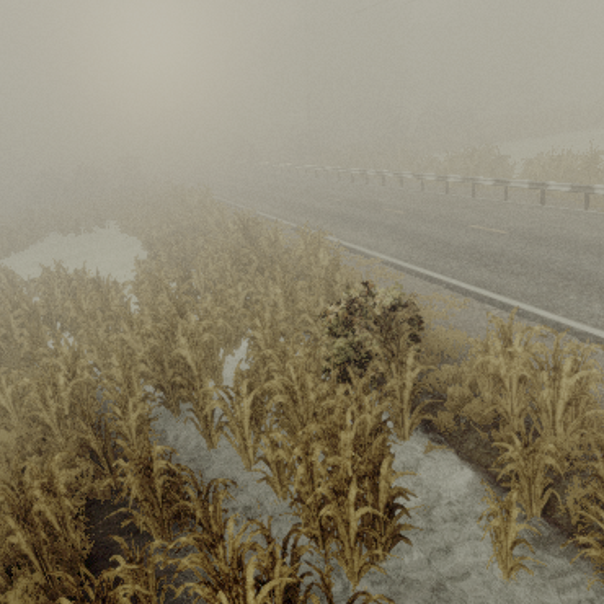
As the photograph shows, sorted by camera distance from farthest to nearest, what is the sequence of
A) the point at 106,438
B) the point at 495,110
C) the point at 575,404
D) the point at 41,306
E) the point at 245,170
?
the point at 495,110 > the point at 245,170 > the point at 41,306 > the point at 106,438 > the point at 575,404

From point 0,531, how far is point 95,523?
1263 millimetres

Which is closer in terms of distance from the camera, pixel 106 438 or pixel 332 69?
pixel 106 438

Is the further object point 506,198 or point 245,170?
point 245,170

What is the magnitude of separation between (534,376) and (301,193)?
26705 millimetres

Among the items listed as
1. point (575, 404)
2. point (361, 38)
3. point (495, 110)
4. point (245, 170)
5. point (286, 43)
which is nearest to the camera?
point (575, 404)

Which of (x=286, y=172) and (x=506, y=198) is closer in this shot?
(x=506, y=198)

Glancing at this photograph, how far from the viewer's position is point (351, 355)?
8.88 meters

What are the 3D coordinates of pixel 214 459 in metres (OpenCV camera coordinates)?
(-1.48, 2.68, 8.59)

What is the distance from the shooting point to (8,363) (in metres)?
12.9

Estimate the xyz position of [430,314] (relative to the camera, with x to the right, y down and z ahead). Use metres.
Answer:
(2.69, 0.30, 11.17)

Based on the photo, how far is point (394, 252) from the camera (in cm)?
1719

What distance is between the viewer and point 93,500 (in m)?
7.90

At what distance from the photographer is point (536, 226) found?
1713 centimetres

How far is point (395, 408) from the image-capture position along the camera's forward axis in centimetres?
814

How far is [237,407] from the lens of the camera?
7810 millimetres

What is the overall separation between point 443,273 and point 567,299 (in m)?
3.60

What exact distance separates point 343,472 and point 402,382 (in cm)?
299

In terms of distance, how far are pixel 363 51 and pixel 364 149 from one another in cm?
1979

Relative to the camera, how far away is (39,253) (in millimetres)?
32578

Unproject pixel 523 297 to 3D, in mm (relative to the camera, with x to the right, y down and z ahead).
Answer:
(4967, -48, 12037)
